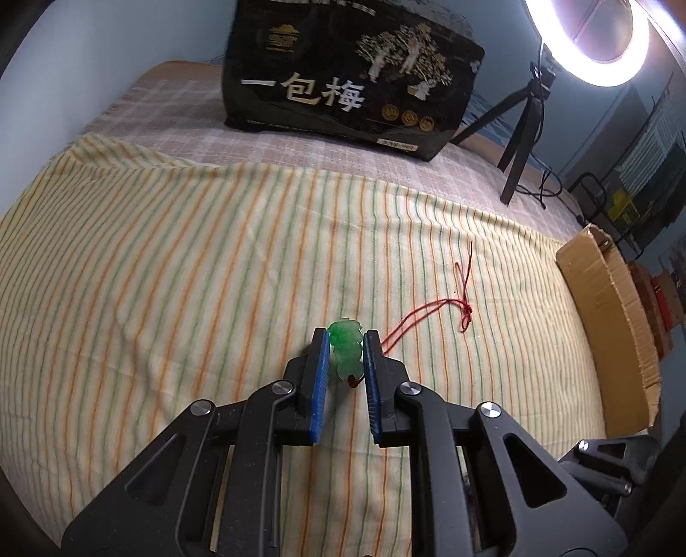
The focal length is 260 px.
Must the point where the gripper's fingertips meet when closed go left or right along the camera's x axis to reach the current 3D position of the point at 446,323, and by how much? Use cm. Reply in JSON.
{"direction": "right", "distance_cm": 6.6}

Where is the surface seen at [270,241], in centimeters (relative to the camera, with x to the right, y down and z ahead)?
(-4.2, -1.7, 15.0)

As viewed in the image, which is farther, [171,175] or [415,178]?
[415,178]

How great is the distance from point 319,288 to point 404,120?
190mm

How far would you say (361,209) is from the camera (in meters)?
0.186

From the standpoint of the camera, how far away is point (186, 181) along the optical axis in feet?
0.504

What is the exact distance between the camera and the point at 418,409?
66 mm

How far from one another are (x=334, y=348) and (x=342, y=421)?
3.6cm

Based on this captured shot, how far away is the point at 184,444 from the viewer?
0.050 metres

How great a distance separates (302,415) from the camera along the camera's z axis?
6.9 centimetres

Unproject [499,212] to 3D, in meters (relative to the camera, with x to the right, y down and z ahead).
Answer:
(0.178, -0.066, 0.260)

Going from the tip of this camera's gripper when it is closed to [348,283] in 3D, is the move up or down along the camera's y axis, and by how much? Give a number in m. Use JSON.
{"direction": "up", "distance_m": 0.027}

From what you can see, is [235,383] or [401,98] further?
[401,98]

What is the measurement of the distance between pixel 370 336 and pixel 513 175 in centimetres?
30.9

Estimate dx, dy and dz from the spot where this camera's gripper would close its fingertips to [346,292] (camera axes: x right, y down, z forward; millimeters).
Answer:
(2, -22, 17)

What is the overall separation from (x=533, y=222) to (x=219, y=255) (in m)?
0.364

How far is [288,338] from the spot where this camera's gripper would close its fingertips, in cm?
2.7

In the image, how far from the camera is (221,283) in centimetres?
12.7

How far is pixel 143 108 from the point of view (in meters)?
0.196

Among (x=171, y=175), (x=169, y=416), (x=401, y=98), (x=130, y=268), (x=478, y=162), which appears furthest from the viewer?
(x=478, y=162)

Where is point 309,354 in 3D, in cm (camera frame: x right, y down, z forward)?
(-1.3, 3.2, 9.7)

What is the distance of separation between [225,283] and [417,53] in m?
0.243

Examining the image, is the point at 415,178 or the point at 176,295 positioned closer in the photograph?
the point at 176,295

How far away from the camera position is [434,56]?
0.174m

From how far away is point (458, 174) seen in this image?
28.0 centimetres

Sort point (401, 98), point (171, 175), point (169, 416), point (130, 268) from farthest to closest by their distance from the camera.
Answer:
point (401, 98) → point (171, 175) → point (130, 268) → point (169, 416)

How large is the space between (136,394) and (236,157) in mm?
178
